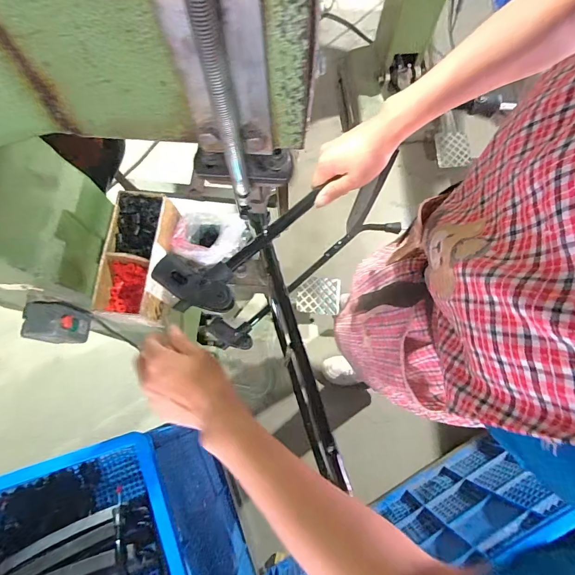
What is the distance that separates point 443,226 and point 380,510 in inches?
43.59

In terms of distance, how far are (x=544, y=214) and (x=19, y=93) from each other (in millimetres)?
286

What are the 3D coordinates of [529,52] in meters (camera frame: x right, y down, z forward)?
(0.230, -0.224, 0.338)

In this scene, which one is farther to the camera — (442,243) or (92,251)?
(92,251)

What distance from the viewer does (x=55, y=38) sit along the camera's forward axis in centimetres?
15.8

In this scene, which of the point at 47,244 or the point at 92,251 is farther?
the point at 92,251

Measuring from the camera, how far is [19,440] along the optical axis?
3.995ft

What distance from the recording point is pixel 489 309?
0.709ft

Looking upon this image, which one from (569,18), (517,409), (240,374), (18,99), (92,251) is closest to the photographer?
(18,99)

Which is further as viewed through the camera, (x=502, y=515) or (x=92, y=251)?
(x=502, y=515)

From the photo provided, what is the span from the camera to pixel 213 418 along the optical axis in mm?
322

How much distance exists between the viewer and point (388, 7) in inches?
59.80

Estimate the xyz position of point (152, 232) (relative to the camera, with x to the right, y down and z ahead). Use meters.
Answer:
(-0.213, -0.088, 0.561)

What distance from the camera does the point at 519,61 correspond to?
0.345 meters

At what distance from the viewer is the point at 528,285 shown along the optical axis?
19.1 cm

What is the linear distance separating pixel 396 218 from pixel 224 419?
137.8cm

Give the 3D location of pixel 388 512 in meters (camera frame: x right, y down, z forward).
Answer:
(0.303, 0.672, 1.062)

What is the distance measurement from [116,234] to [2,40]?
42.3 centimetres

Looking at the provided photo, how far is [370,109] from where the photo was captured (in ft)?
5.124

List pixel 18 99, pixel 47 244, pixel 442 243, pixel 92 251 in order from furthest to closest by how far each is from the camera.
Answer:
pixel 92 251, pixel 47 244, pixel 442 243, pixel 18 99

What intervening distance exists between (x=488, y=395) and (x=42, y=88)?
31.8cm

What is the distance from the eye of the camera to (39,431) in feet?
4.099

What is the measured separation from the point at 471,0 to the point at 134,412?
251.4 centimetres
